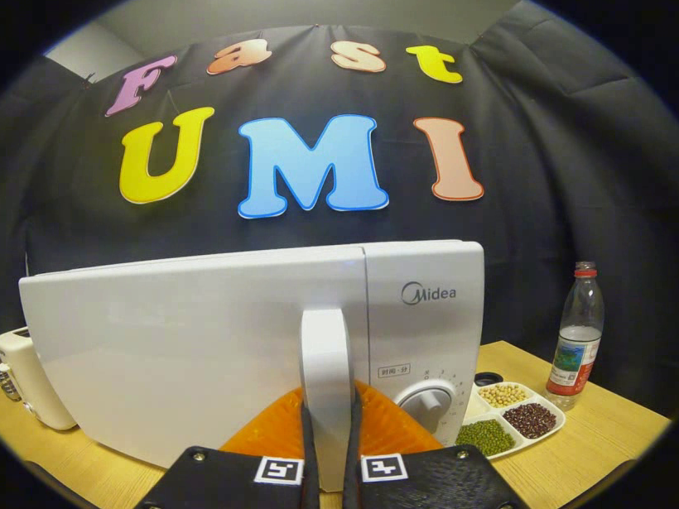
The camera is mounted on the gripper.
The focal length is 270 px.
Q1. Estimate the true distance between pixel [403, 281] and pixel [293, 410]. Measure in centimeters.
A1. Somewhere around 8.9 cm.

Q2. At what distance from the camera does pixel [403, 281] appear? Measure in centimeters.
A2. It's 13.6 cm away.

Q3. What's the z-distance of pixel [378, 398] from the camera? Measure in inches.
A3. 4.2 in from the camera.

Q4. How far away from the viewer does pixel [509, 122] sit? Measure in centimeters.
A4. It's roughly 67.3 cm from the lens.

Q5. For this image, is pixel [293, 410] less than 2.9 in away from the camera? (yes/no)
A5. no

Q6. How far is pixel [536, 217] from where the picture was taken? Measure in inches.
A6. Estimated at 25.3 in.

